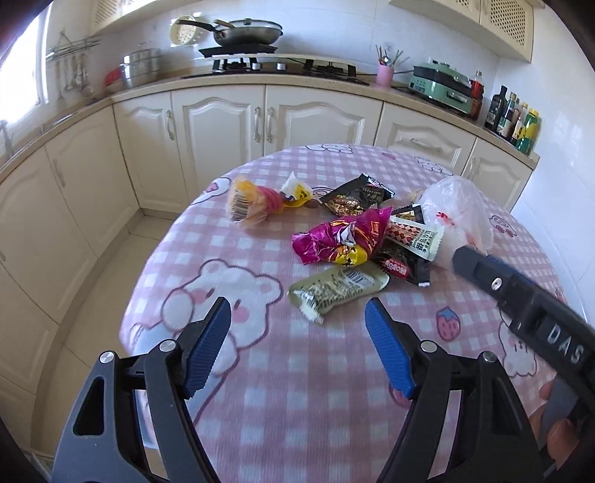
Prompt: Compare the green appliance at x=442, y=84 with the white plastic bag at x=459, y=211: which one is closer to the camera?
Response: white plastic bag

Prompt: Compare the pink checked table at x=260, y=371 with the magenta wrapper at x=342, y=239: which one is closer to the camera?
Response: pink checked table

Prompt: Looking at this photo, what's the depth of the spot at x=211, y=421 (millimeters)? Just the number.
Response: 94

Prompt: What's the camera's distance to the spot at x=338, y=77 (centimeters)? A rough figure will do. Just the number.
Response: 75

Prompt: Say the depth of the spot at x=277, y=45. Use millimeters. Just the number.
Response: 919

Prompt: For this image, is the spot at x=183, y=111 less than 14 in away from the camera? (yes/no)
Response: no

